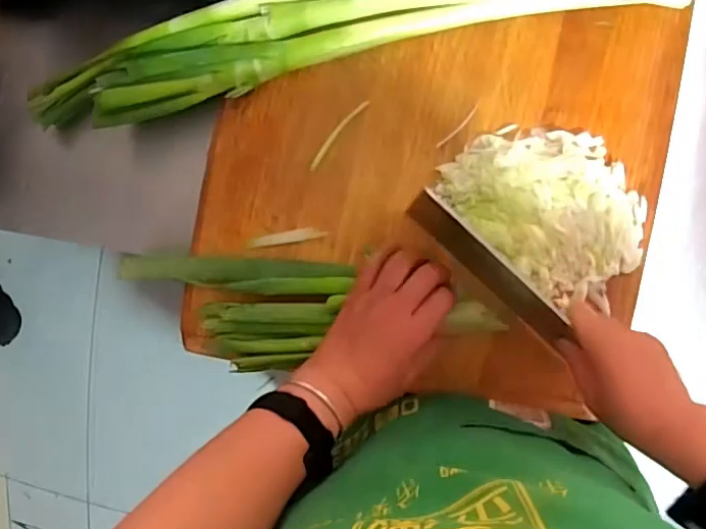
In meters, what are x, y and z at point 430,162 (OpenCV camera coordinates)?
(0.069, -0.094, 0.574)

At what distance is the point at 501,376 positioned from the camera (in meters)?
0.589

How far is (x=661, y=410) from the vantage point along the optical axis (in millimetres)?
401

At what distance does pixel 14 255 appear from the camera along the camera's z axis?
54.35 inches

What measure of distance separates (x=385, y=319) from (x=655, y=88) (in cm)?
35.1

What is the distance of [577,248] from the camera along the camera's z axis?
550mm

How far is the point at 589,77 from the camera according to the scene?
55.8 cm

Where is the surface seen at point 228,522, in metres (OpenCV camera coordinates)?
(-0.080, 0.148, 0.346)

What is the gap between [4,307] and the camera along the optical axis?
1360 mm

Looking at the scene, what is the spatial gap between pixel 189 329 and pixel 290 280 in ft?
0.368

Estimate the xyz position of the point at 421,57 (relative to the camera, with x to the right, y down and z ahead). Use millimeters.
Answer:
(57, -195, 569)

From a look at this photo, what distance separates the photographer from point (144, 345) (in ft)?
4.616

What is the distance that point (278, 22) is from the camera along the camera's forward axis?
548mm

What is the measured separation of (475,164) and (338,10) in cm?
19.3

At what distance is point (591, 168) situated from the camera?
0.547 m
